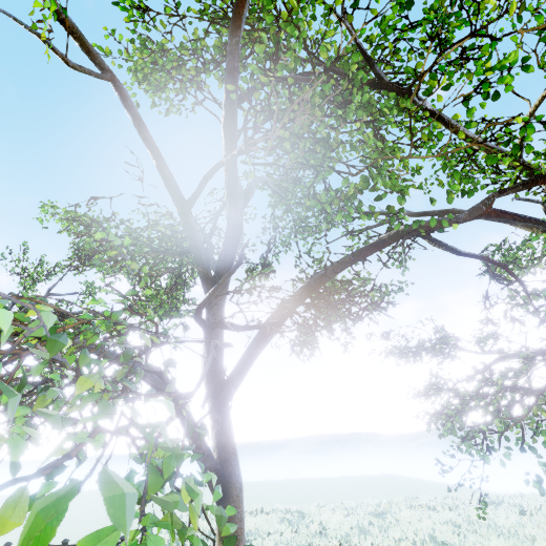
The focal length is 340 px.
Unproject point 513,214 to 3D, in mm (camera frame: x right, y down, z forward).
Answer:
(3902, -958, 5740)

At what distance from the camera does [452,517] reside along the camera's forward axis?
2638 centimetres

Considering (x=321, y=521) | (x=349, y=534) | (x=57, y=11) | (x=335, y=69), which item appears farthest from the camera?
(x=321, y=521)

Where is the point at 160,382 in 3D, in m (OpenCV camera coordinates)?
(-2.15, 2.06, 6.22)

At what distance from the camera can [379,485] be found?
5268cm

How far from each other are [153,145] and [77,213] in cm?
366

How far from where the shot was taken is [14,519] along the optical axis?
0.90 metres

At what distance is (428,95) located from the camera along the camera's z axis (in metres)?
4.75

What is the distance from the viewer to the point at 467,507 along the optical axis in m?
30.0

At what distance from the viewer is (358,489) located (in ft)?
161

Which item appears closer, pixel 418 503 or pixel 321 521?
pixel 321 521

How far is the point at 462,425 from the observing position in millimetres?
6235

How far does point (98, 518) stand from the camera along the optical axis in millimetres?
35319

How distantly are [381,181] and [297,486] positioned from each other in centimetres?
6256

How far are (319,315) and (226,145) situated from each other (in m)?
4.86

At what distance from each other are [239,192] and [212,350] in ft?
18.9

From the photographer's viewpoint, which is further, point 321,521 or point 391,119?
point 321,521

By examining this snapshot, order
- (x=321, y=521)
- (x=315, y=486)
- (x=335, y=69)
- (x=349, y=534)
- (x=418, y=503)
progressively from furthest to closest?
1. (x=315, y=486)
2. (x=418, y=503)
3. (x=321, y=521)
4. (x=349, y=534)
5. (x=335, y=69)

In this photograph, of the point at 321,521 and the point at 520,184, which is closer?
the point at 520,184

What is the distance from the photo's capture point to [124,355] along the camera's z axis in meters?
2.46

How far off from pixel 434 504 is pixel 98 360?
39.2 m

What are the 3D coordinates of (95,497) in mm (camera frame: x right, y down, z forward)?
(-29446, 36776, 53795)

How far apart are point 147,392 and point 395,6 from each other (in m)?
4.21
